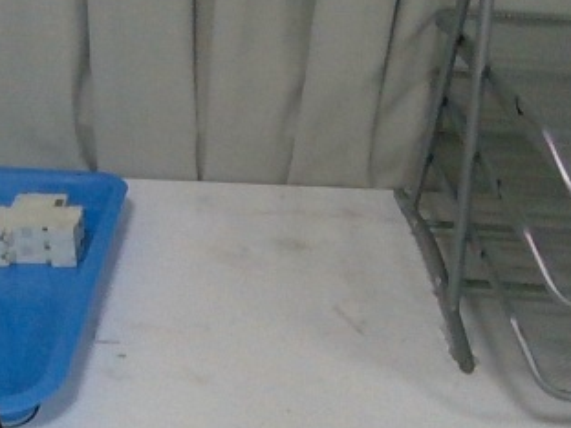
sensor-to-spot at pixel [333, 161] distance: 0.733 m
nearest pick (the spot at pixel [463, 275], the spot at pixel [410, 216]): the spot at pixel [463, 275]
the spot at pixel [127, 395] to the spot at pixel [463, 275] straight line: 0.275 m
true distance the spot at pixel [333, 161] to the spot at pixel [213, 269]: 0.185 m
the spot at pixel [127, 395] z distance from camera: 0.474 m
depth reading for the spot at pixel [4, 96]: 0.677 m
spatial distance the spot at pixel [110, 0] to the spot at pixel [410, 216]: 0.343 m
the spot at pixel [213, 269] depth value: 0.620 m
